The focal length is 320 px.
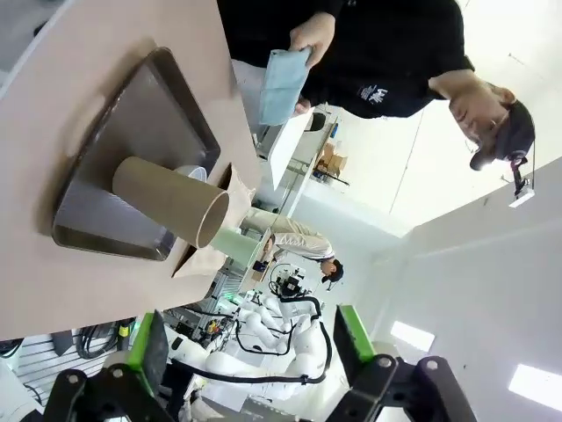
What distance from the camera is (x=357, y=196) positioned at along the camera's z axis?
4634 mm

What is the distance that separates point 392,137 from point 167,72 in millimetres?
4977

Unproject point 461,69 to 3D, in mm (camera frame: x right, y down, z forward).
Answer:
(445, -352, 611)

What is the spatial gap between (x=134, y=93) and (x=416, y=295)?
11.801 ft

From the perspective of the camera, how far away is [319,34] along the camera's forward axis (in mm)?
547

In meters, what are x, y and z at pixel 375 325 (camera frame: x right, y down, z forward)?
(1.439, 1.538, 4.221)

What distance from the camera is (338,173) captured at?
4.478 metres

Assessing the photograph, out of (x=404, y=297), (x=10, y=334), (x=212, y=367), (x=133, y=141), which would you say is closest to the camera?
(x=10, y=334)

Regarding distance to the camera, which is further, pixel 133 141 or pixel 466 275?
pixel 466 275

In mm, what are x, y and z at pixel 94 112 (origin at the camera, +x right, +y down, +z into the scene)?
(-218, -128, 329)

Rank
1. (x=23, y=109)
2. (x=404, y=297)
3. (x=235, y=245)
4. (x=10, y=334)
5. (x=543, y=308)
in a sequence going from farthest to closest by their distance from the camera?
(x=404, y=297)
(x=543, y=308)
(x=235, y=245)
(x=10, y=334)
(x=23, y=109)

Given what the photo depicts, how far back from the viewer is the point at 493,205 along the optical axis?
7.549 ft

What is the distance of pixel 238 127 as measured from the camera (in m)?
0.836

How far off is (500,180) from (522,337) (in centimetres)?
344.5

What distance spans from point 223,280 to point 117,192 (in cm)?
230.9

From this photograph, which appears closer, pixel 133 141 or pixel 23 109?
pixel 23 109

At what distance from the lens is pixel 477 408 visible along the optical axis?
1.482 metres

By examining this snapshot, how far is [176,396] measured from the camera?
2.602 metres

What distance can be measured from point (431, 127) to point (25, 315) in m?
5.534

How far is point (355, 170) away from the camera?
478.0 centimetres

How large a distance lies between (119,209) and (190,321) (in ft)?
7.976

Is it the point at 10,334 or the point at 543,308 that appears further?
the point at 543,308

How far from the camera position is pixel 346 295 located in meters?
5.208
